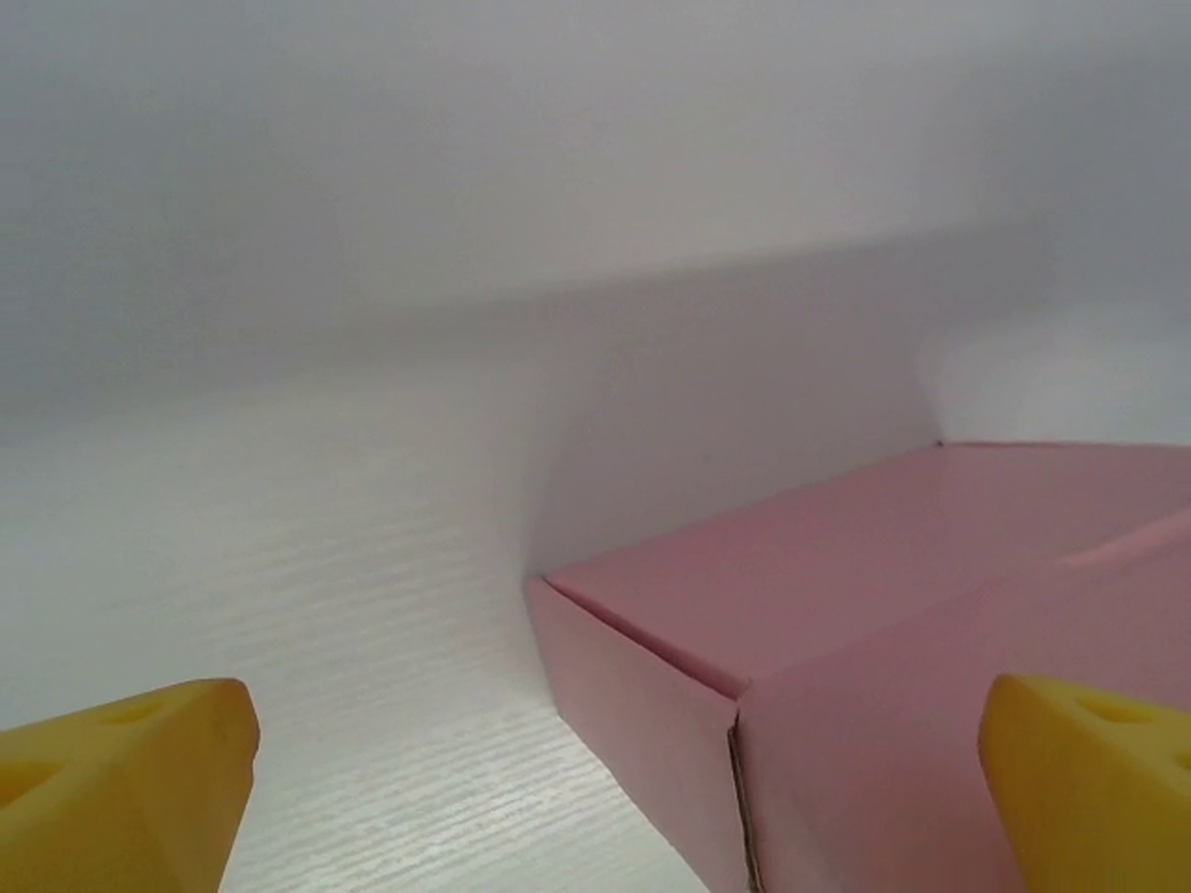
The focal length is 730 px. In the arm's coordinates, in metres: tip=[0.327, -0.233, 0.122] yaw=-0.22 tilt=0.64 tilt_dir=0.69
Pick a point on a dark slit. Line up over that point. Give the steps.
Dark slit: at (736, 793)
Going straight down, the gripper lands at: (440, 594)
Offset right in the picture: about 0.025 m
Offset up in the picture: about -0.017 m
Picture right, in the arm's axes = (cos(yaw), sin(yaw)) = (cos(-0.22), sin(-0.22)) = (0.976, -0.218)
Picture up, in the arm's axes = (-sin(yaw), cos(yaw)) = (0.218, 0.976)
Move = offset right * picture right + offset up * picture up = 0.025 * (0.976, -0.218) + (-0.017) * (0.218, 0.976) = (0.021, -0.022) m
Goal = tip + move = (0.327, -0.233) + (0.021, -0.022) = (0.348, -0.255) m
Length of the move = sqrt(0.021^2 + (-0.022)^2) = 0.030 m
Lined up before moving (within 0.02 m)? 0.030 >= 0.02, so no
